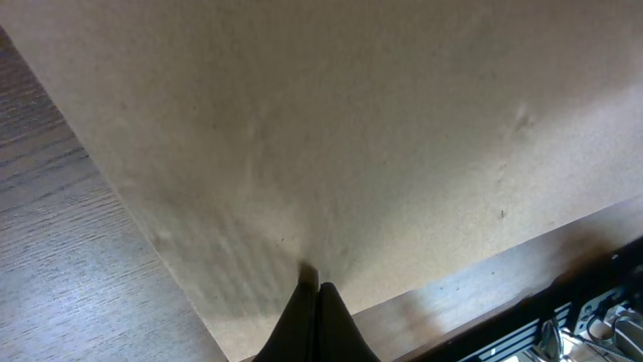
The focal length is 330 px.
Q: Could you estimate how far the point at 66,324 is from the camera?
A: About 19.7 centimetres.
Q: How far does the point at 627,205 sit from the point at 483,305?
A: About 19.0 centimetres.
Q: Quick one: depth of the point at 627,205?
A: About 35.0 centimetres.
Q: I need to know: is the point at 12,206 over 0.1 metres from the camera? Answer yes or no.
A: Yes.
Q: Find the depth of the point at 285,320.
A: About 6.9 centimetres.
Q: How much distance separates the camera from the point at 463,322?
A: About 35.5 centimetres.
